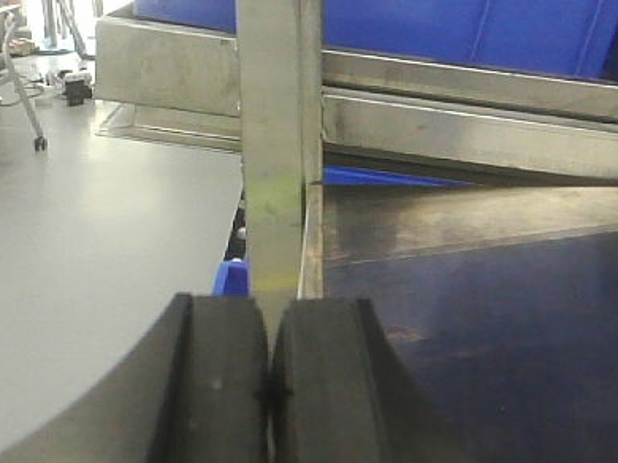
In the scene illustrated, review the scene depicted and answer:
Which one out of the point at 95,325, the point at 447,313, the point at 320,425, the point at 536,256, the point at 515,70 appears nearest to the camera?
the point at 320,425

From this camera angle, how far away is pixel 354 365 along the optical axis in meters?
0.10

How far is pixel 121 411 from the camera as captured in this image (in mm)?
86

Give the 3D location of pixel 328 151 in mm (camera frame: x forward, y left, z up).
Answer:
(636, -16, 65)

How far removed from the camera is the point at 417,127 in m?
0.62

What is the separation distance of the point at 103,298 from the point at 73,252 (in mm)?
266

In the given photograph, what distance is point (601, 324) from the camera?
44.0cm

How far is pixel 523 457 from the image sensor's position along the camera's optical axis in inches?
13.47

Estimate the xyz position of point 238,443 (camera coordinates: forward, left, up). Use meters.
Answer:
(0.089, 0.008, -0.023)

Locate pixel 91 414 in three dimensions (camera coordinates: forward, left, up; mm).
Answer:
(85, 24, -20)

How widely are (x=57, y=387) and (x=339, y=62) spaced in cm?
112.2

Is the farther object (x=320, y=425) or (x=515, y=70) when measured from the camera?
(x=515, y=70)

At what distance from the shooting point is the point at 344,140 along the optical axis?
62.0 centimetres

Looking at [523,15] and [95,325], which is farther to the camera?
[95,325]

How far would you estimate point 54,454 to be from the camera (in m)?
0.08

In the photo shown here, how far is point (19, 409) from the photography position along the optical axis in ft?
4.84

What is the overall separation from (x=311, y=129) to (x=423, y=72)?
0.359ft

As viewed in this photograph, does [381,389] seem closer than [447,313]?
Yes

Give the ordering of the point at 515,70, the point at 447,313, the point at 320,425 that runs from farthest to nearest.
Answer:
the point at 515,70
the point at 447,313
the point at 320,425

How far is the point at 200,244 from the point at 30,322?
516 millimetres

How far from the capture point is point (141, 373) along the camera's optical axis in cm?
9.4

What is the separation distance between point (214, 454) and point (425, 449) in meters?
0.02

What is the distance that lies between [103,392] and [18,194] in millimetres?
2494
